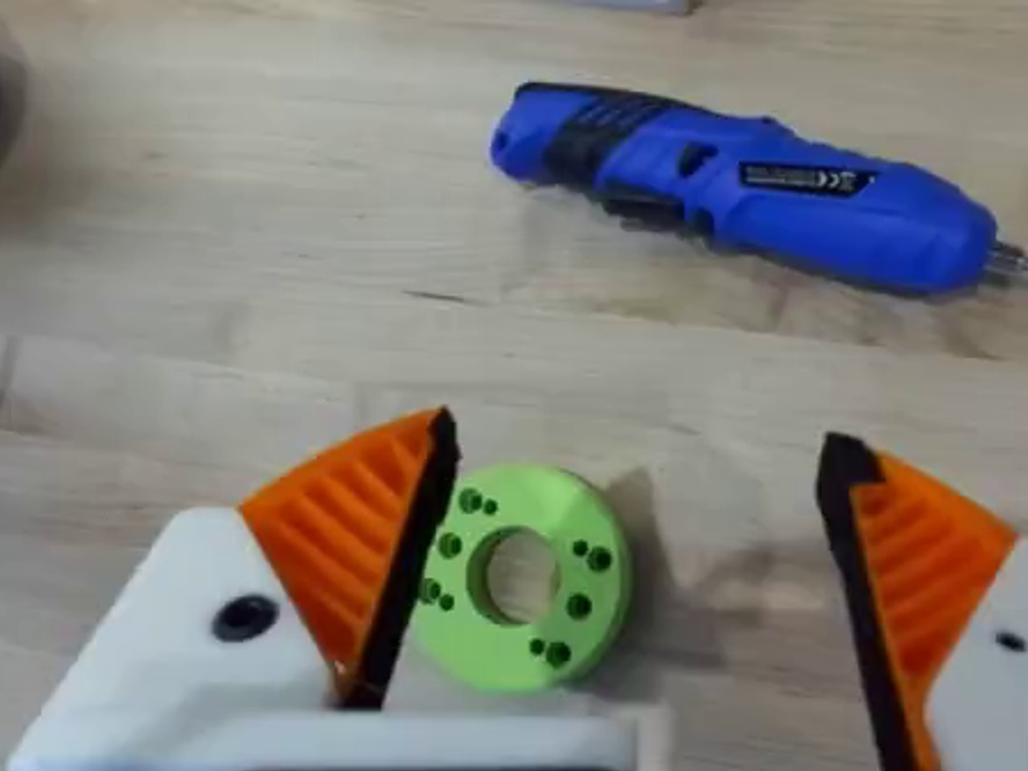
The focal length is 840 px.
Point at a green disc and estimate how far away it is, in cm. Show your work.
Location: (505, 655)
Edge pixels: (495, 690), (562, 470)
Apparent span = sqrt((562 - 495)^2 + (690 - 470)^2) = 230 px
True span: about 8.6 cm
Distance = focal length * true span / apparent span = 840 * 8.6 / 230 = 31.4 cm
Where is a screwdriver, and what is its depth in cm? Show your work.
Location: (705, 173)
Edge pixels: (758, 254), (793, 131)
Apparent span = sqrt((793 - 758)^2 + (254 - 131)^2) = 128 px
True span: about 4.9 cm
Distance = focal length * true span / apparent span = 840 * 4.9 / 128 = 32.2 cm
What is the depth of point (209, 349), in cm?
38.9
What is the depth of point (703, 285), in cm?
35.5
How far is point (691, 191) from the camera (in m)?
0.327
